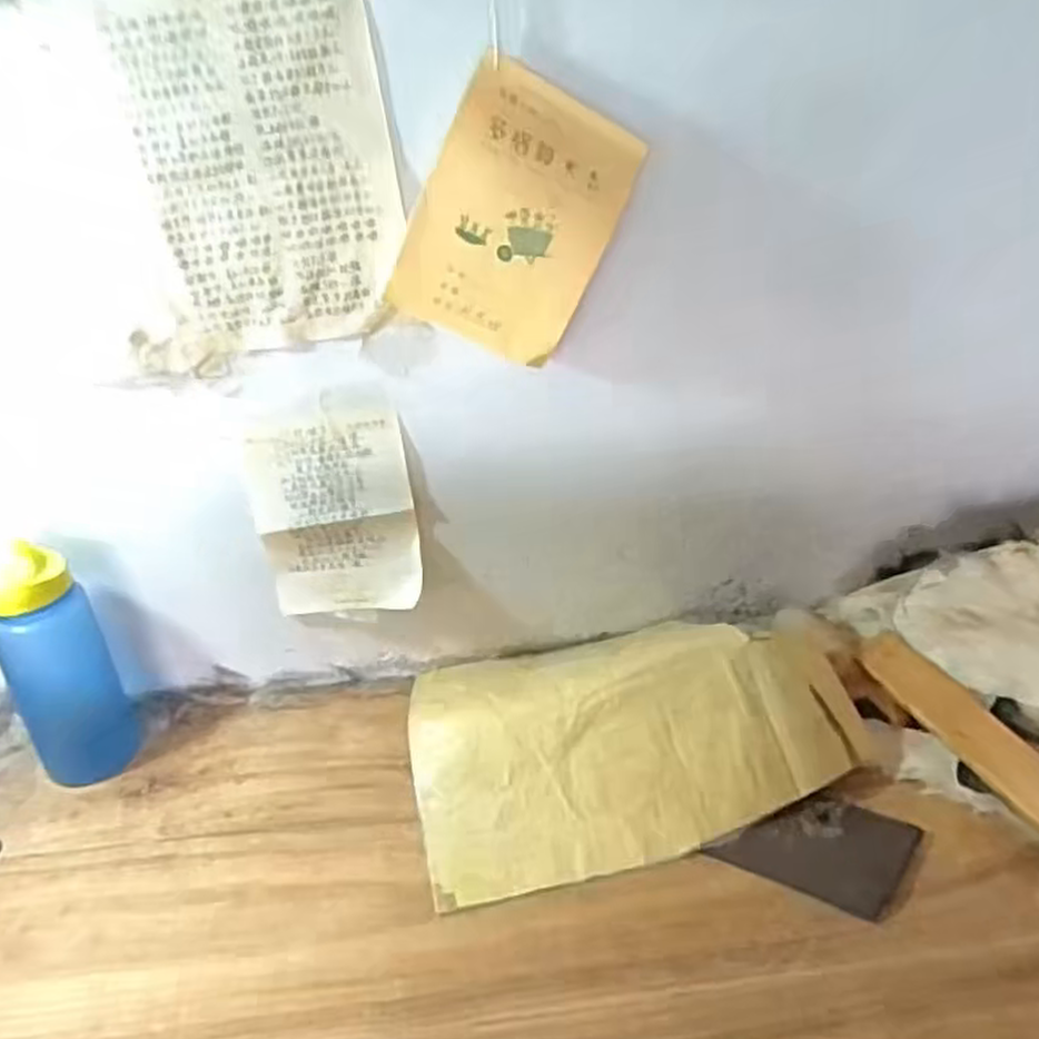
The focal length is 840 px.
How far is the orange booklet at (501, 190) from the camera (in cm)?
60.2
